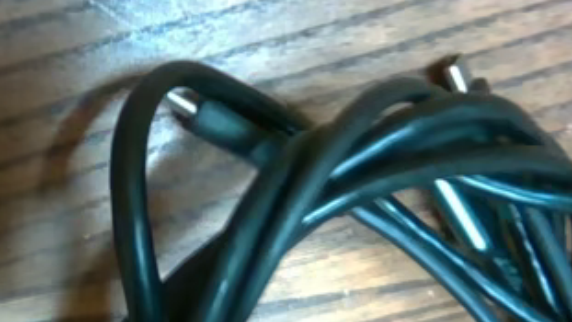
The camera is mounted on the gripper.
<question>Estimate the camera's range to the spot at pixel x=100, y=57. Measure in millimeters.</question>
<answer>103</answer>
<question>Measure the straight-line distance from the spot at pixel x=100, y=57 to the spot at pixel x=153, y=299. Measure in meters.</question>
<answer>0.043</answer>
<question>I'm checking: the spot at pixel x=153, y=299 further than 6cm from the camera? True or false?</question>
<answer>True</answer>
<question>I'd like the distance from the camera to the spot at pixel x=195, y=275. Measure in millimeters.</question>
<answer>99</answer>
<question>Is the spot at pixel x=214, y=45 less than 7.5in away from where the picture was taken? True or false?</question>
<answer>True</answer>
